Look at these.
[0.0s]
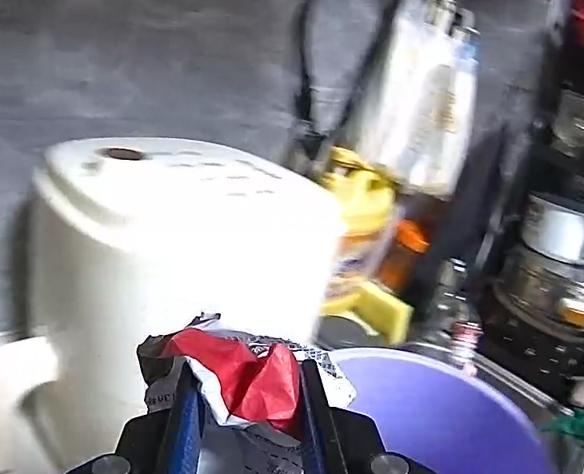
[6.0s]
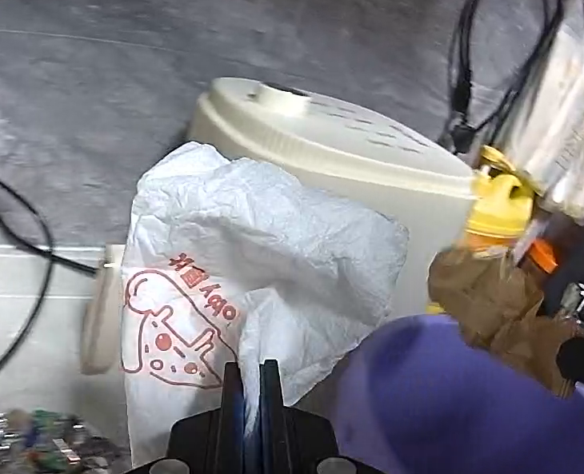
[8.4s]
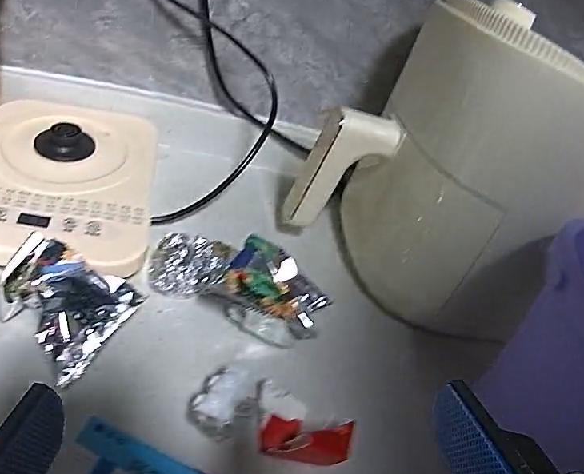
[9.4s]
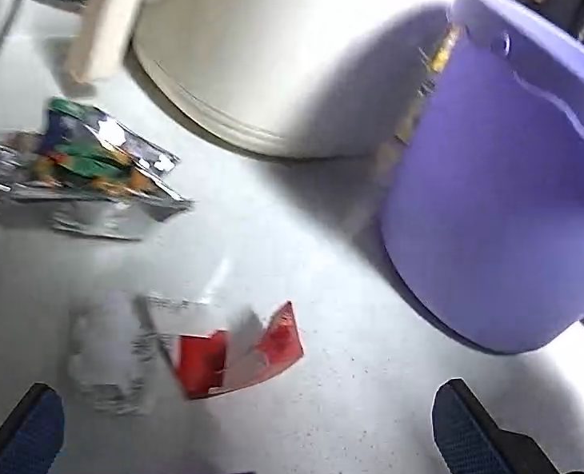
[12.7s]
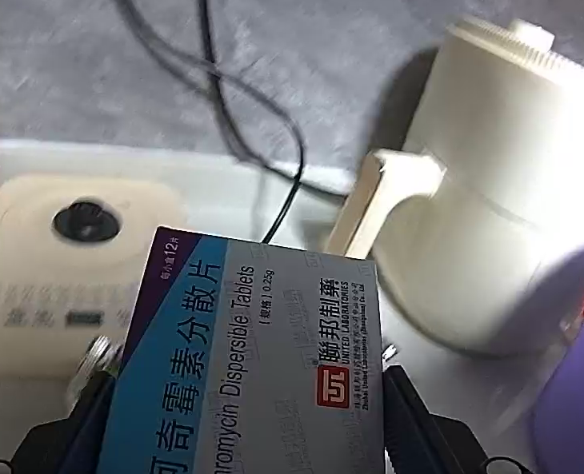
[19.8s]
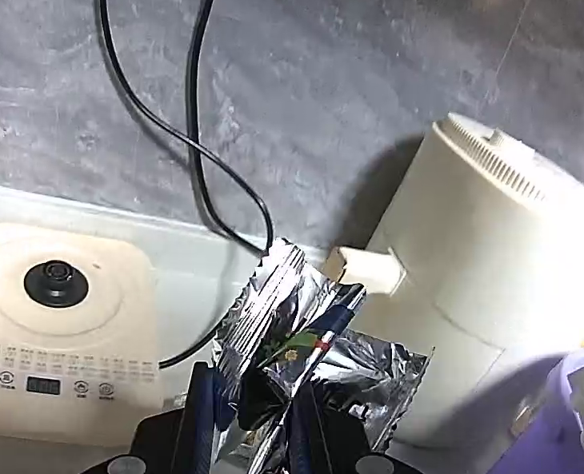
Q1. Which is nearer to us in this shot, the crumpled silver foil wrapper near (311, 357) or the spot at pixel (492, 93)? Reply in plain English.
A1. Comparing the crumpled silver foil wrapper near (311, 357) with the spot at pixel (492, 93), the nearer to the camera is the crumpled silver foil wrapper near (311, 357).

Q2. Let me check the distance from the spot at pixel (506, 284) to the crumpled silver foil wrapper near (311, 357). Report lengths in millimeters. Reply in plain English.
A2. As the crow flies, the spot at pixel (506, 284) to the crumpled silver foil wrapper near (311, 357) is 265 millimeters.

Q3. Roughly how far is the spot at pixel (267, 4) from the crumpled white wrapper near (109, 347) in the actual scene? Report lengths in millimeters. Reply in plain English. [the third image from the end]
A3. The estimated distance from the crumpled white wrapper near (109, 347) to the spot at pixel (267, 4) is 203 millimeters.

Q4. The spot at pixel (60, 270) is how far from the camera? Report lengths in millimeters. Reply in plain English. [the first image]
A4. From where the picture was taken, the spot at pixel (60, 270) is about 281 millimeters away.

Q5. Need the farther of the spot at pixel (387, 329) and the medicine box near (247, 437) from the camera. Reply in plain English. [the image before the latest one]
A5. Between the spot at pixel (387, 329) and the medicine box near (247, 437), the more distant from the lens is the spot at pixel (387, 329).

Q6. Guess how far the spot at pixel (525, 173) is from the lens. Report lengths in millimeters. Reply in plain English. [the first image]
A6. The distance from the camera to the spot at pixel (525, 173) is 746 millimeters.

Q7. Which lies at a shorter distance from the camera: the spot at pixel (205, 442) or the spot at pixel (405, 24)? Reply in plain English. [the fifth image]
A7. Between the spot at pixel (205, 442) and the spot at pixel (405, 24), the one that comes first in depth is the spot at pixel (205, 442).

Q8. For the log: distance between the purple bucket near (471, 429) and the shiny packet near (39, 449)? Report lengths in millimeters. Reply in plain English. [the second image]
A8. The straight-line distance between the purple bucket near (471, 429) and the shiny packet near (39, 449) is 310 millimeters.

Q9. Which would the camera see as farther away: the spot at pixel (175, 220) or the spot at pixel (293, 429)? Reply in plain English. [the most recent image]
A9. Of the spot at pixel (175, 220) and the spot at pixel (293, 429), the camera is farther from the spot at pixel (175, 220).

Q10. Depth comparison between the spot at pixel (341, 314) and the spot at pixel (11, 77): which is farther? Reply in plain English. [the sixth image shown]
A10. Of the spot at pixel (341, 314) and the spot at pixel (11, 77), the more remote from the camera is the spot at pixel (11, 77).

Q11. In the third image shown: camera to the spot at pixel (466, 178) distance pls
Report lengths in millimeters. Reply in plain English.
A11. The distance from the camera to the spot at pixel (466, 178) comes out to 334 millimeters.

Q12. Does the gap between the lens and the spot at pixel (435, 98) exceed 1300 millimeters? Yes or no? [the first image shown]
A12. no

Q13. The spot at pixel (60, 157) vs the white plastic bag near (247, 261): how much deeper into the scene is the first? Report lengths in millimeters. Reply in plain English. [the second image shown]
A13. The spot at pixel (60, 157) is more remote from the camera than the white plastic bag near (247, 261) by 283 millimeters.

